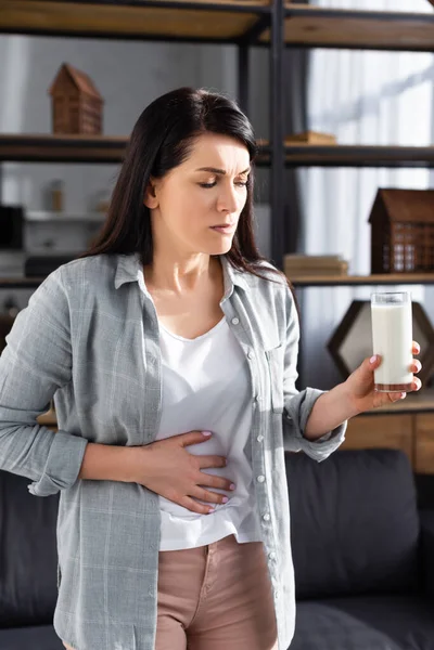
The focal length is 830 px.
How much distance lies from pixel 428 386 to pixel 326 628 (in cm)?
111

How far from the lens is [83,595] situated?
4.09 feet

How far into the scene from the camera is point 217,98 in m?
1.28

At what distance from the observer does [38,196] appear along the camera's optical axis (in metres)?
5.09

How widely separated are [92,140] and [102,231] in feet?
3.84

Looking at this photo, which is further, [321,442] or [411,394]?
[411,394]

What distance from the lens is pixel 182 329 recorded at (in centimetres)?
130

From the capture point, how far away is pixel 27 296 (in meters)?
4.52

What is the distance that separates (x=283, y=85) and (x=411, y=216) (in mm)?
583

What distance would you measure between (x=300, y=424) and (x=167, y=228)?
39 centimetres

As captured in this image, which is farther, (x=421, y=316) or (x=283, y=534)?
(x=421, y=316)

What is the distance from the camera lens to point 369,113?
3531mm

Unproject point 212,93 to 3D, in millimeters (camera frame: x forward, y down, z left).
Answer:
(1287, -360, 8)

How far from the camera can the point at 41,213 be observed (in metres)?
5.00

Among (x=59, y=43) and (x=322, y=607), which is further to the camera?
(x=59, y=43)

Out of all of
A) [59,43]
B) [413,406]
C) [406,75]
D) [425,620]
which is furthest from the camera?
[59,43]

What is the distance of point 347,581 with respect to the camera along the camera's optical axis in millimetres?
2357

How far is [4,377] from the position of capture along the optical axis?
123cm

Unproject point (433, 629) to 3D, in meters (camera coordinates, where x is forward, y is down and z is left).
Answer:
(2.10, 0.78, -0.55)

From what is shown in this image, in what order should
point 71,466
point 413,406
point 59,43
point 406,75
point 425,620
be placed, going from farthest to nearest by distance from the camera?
point 59,43 > point 406,75 > point 413,406 > point 425,620 > point 71,466

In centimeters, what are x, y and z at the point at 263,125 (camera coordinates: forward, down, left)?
(410, -99, -23)

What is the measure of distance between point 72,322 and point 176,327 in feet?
0.56

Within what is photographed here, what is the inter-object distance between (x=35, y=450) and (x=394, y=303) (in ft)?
1.95
